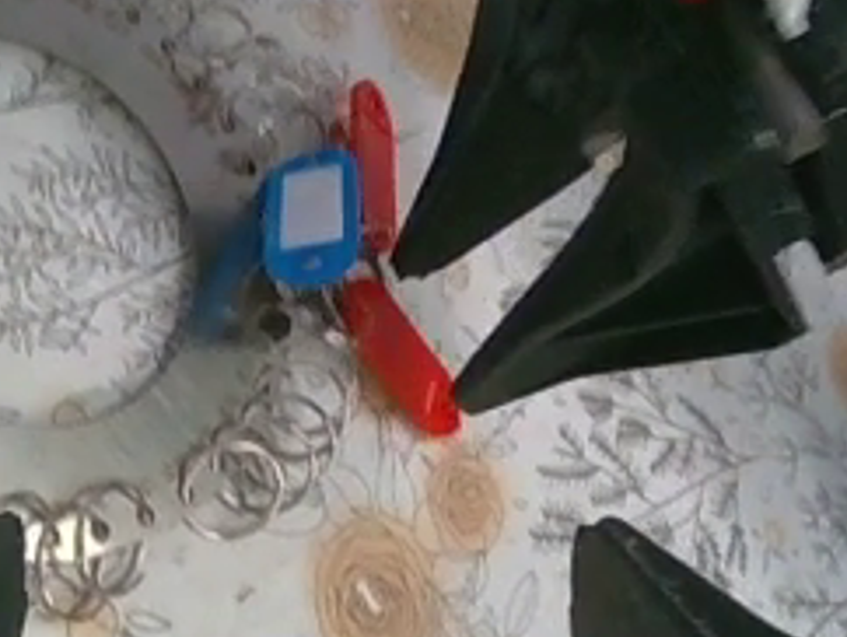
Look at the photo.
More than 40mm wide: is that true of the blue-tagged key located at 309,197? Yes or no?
No.
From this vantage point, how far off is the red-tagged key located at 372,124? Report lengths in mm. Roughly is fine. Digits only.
359
